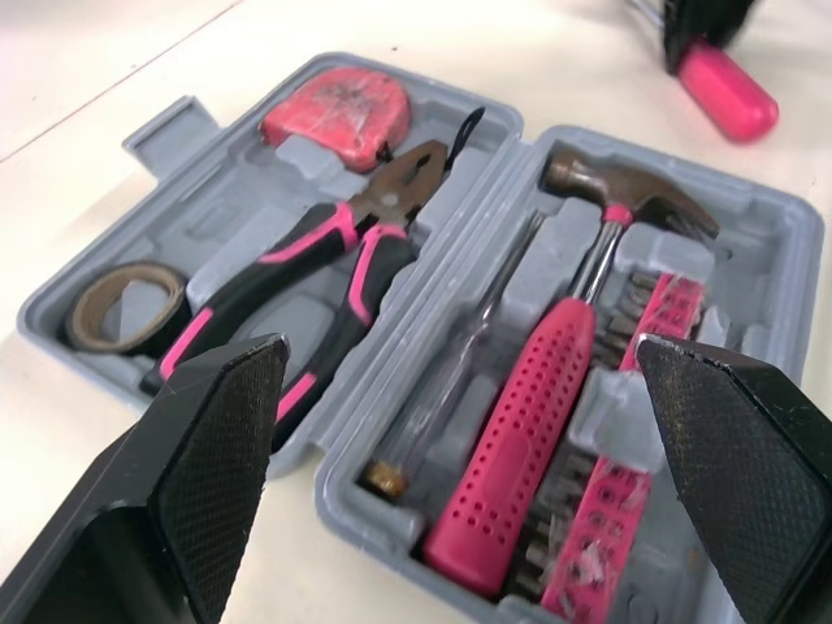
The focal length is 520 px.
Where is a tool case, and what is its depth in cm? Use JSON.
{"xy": [232, 194], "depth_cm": 22.7}
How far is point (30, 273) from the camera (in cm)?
20.9
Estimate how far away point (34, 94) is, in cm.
28.3
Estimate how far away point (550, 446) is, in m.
0.159
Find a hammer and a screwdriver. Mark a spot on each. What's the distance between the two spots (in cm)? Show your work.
Hammer: at (472, 540), depth ≈ 14.0 cm
Screwdriver: at (737, 104), depth ≈ 25.1 cm
Offset in the image plane ≈ 21.8 cm
Depth offset = 25.1 − 14.0 = 11.1 cm
Straight-line distance = √(offset in the image plane² + depth offset²) = √(21.8² + 11.1²) = 24.5 cm
